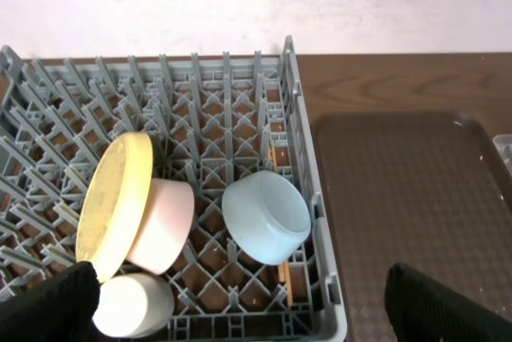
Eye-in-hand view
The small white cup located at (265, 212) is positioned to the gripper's right.
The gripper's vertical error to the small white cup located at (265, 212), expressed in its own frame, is 117mm down.
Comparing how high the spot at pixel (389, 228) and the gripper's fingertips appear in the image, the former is higher.
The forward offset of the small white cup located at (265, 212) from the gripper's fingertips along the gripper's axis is 214mm.
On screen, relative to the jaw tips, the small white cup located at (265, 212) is higher.
